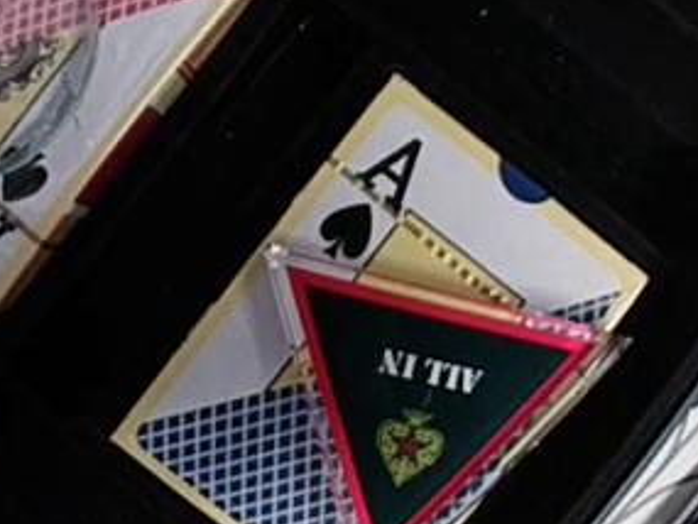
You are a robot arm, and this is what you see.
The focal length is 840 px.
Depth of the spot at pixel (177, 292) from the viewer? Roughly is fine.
16 centimetres from the camera.
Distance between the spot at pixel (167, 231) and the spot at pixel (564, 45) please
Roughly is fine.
My estimate is 9 centimetres.
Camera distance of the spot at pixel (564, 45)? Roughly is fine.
I'd estimate 18 centimetres.
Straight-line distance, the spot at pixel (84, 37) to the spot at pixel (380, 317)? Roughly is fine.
Close to 8 centimetres.
